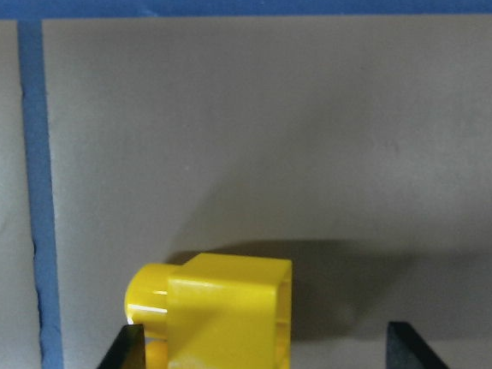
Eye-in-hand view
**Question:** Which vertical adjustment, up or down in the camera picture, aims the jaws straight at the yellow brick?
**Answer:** up

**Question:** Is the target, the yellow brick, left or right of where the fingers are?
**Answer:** left

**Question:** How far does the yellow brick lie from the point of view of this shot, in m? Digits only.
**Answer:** 0.131

